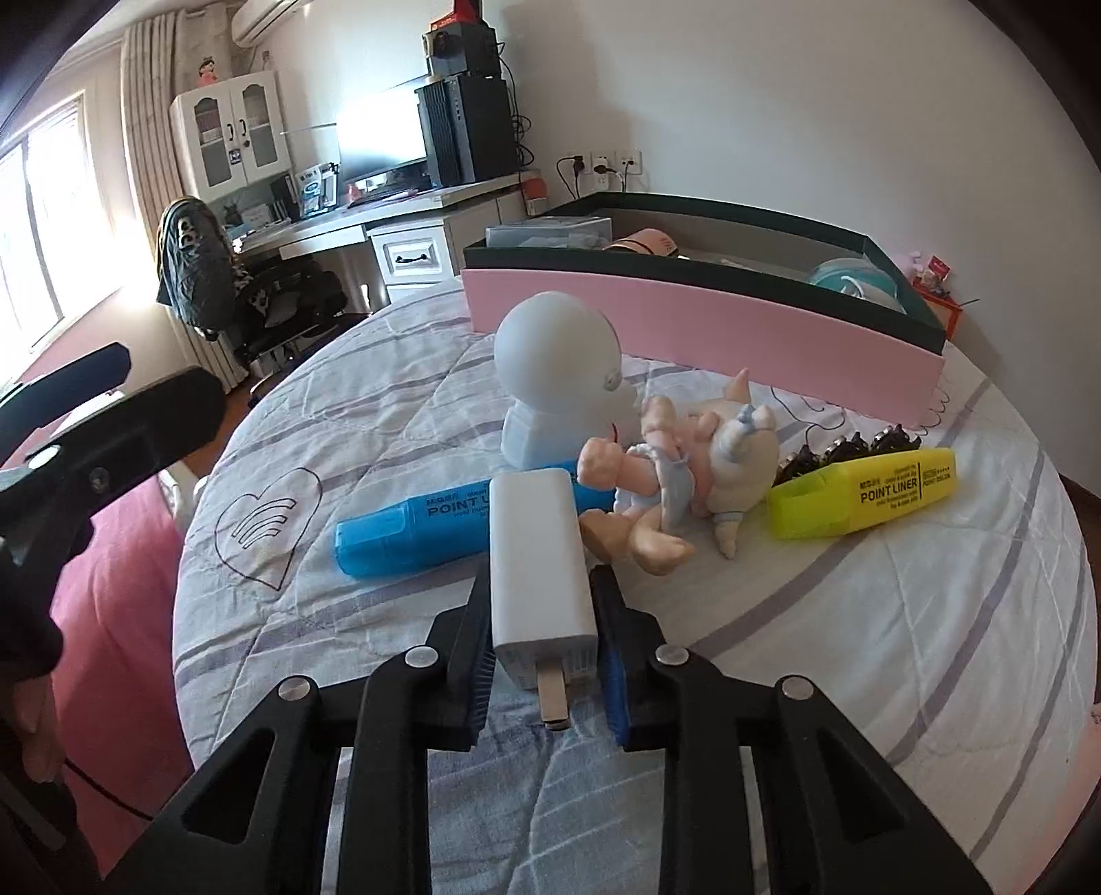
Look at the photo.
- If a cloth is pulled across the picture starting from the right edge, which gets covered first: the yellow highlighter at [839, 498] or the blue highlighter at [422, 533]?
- The yellow highlighter.
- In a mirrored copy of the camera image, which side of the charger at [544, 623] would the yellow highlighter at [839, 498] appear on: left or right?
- Left.
